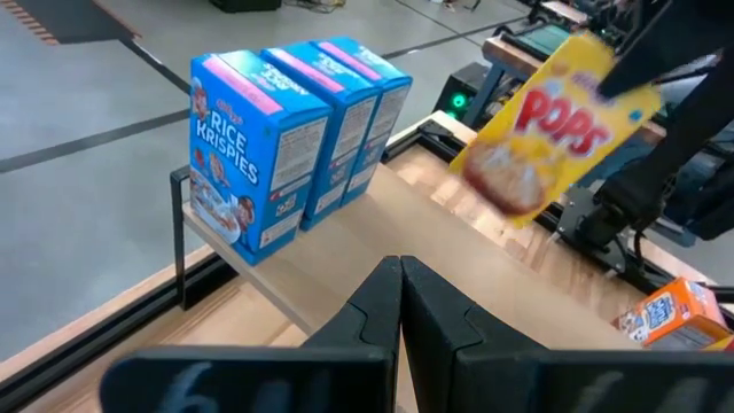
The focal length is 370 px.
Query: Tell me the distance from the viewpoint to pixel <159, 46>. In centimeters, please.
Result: ~233.6 cm
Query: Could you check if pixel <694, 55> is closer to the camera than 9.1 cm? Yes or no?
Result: no
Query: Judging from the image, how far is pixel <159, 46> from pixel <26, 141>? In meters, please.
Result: ~1.116 m
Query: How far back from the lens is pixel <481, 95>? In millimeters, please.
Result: ~1709 mm
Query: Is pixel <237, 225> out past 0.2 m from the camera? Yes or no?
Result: yes
